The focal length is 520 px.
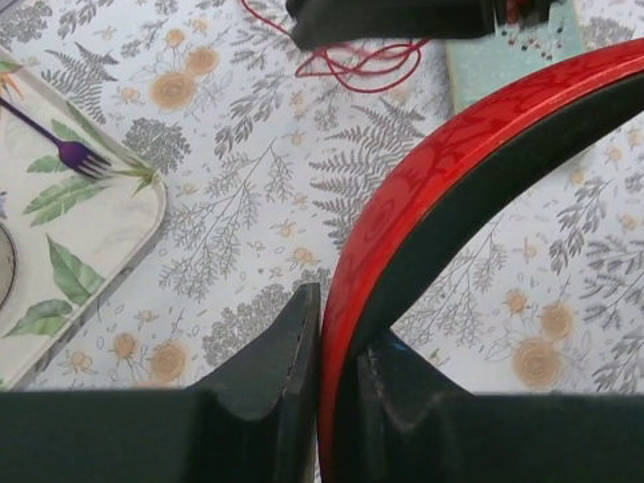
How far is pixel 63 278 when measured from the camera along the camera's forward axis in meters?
0.45

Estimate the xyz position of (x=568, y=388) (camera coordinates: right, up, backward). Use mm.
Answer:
(209, -125, -435)

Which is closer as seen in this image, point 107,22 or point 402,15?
point 402,15

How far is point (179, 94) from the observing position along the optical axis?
499mm

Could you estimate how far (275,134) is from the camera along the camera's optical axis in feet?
1.61

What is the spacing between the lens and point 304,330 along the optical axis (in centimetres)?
10.9

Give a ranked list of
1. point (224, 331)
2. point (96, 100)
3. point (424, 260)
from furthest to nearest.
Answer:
1. point (96, 100)
2. point (224, 331)
3. point (424, 260)

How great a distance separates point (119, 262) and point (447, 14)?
355 millimetres

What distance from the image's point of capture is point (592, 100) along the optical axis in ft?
0.29

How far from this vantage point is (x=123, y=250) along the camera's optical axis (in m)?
0.46

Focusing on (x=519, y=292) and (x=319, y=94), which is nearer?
(x=519, y=292)

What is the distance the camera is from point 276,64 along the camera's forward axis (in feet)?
1.67

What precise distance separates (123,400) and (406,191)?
0.07 m

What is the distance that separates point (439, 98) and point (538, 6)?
328 millimetres

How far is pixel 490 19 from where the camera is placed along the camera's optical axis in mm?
194

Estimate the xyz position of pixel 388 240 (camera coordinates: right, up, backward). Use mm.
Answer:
(12, 0, -92)

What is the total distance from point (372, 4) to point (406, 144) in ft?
1.00

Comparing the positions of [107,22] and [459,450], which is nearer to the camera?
[459,450]

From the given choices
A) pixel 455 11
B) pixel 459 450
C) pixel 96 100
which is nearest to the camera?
pixel 459 450

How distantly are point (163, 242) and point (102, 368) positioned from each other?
0.12 metres

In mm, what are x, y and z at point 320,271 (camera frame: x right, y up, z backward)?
(-1, -26, -458)

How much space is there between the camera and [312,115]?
49.5 cm

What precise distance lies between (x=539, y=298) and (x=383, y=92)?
0.24m
